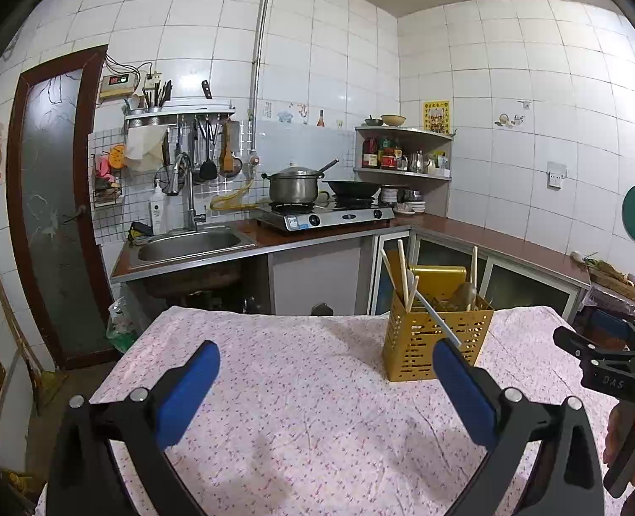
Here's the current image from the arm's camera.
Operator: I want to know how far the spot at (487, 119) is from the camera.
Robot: It's roughly 52.2 in from the lens.
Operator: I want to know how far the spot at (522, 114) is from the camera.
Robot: It's roughly 43.0 in from the lens.
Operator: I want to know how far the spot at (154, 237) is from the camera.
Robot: It's roughly 42.1 in from the lens.
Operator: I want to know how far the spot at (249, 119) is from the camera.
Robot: It's roughly 50.7 in from the lens.
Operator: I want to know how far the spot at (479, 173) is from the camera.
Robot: It's roughly 59.0 in from the lens.
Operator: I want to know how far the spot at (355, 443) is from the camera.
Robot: It's roughly 9.9 in from the lens.
